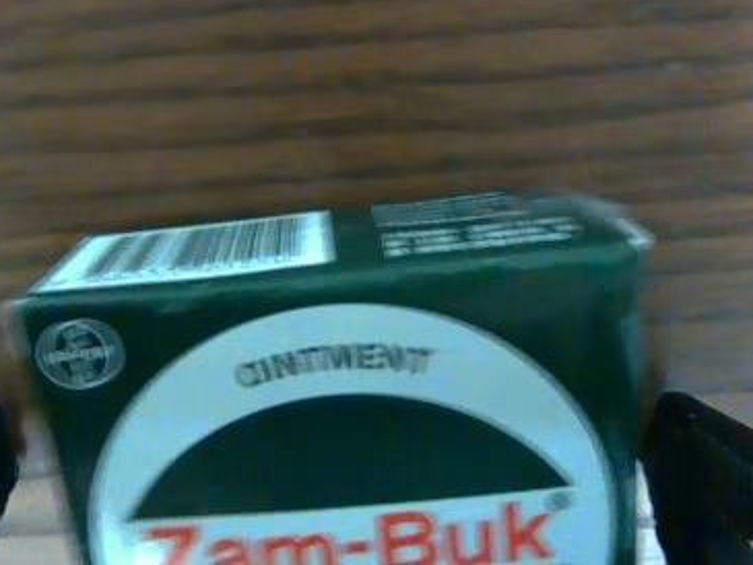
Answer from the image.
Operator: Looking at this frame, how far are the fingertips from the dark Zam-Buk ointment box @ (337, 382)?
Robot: 35 millimetres
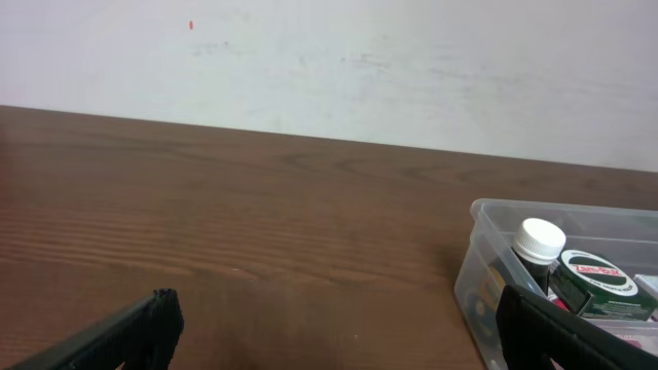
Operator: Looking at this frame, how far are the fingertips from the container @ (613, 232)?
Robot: 352 millimetres
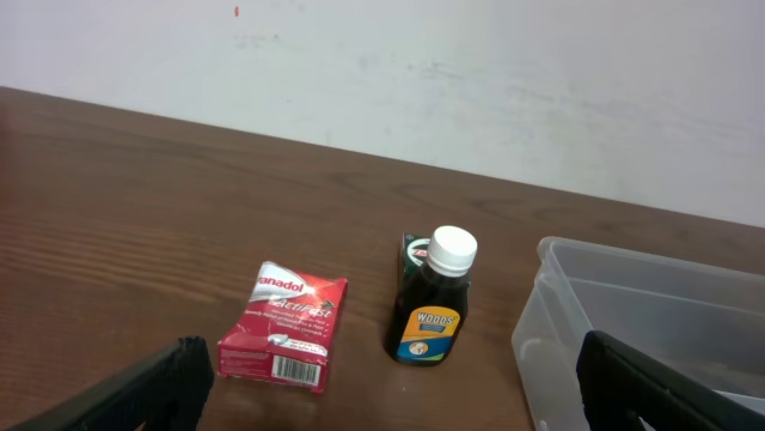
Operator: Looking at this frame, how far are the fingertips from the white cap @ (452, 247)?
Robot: 157 millimetres
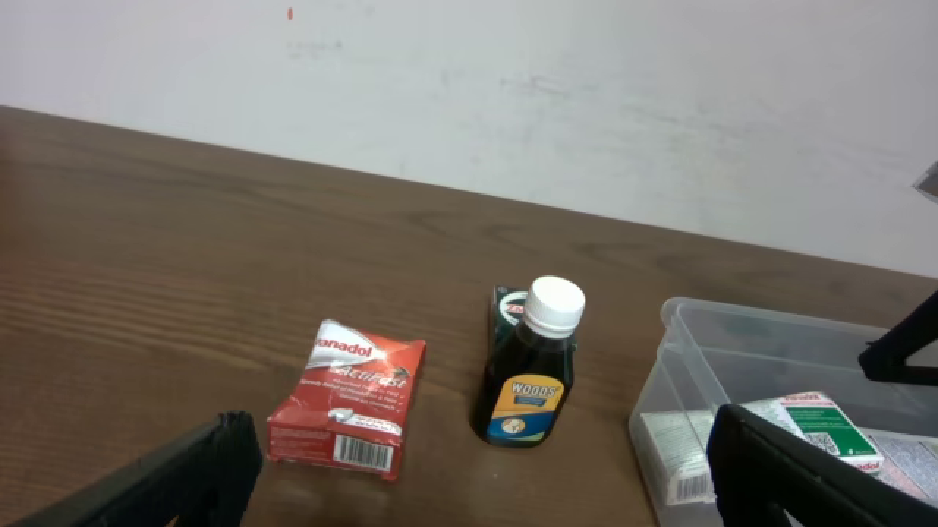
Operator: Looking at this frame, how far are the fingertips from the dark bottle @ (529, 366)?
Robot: 168 millimetres
